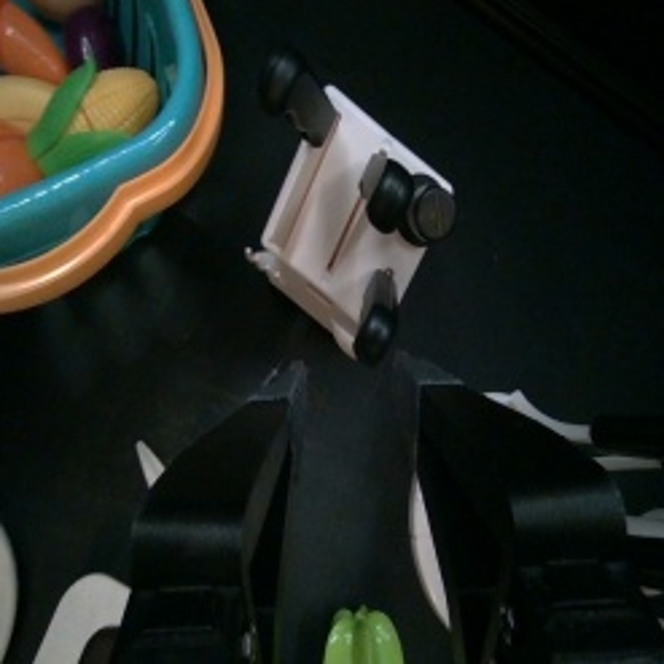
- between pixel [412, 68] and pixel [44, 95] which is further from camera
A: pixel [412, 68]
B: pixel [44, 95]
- A: pixel [412, 68]
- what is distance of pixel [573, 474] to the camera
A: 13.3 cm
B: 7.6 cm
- B: 7.6 cm
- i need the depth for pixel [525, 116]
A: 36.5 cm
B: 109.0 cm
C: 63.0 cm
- A: 36.5 cm
